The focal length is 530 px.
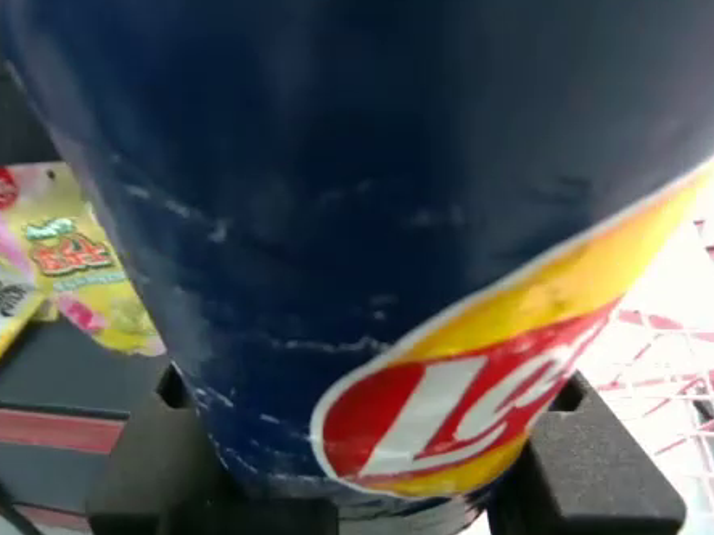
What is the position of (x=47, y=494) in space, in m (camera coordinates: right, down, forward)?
(-0.527, 0.387, 0.844)

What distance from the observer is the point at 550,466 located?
7.7 centimetres

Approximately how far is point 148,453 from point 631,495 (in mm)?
68

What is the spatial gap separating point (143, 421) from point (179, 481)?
14mm

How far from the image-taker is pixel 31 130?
22.94 inches

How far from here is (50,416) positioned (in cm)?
47.7

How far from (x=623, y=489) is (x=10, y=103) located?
68.1 centimetres

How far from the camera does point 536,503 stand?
0.251ft

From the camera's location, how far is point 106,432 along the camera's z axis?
47.1 cm

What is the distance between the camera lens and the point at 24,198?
1.297 feet

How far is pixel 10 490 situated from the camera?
33.62 inches

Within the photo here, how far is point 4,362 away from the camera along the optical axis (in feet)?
1.678

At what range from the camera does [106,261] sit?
40.4cm

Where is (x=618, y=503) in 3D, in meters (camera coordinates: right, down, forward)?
(0.034, 0.031, 0.073)

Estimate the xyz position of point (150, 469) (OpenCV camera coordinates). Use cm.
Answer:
(-3.0, 2.9, 7.3)

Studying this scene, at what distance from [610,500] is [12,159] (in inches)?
29.02
